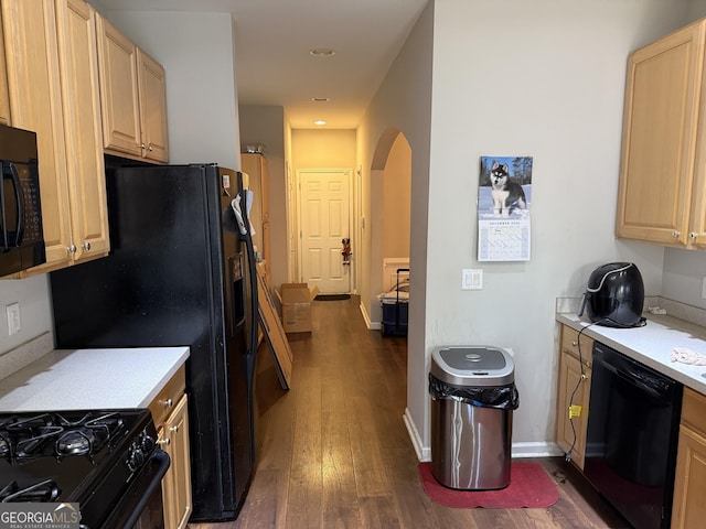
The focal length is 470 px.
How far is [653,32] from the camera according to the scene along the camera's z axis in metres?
2.59

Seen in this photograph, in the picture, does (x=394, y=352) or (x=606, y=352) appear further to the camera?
(x=394, y=352)

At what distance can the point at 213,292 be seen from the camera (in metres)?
2.16

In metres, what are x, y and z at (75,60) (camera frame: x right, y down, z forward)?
(-1.00, -0.74, 1.71)

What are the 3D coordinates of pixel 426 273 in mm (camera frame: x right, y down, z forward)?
(423, 54, 2730)

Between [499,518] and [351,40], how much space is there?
2998 millimetres

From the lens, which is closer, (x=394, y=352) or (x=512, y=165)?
(x=512, y=165)

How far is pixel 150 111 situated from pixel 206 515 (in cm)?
206

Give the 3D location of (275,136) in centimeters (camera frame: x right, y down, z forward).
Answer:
(-91, -151, 556)

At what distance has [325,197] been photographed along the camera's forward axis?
7.78 m

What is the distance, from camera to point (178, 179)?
211cm

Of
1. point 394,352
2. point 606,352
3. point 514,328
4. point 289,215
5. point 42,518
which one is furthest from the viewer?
point 289,215

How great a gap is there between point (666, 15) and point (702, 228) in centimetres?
130

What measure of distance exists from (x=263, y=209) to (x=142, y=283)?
316 cm

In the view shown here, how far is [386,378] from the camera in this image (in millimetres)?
4211

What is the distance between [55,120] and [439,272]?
1.94m

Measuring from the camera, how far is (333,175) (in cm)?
769

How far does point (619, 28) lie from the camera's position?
2.58 m

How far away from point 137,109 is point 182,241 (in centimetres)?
72

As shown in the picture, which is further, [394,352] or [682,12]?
[394,352]

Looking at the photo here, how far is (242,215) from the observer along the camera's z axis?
254 cm

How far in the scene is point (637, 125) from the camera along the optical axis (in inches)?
100

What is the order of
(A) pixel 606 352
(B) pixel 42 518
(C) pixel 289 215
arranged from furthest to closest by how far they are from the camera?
(C) pixel 289 215 → (A) pixel 606 352 → (B) pixel 42 518
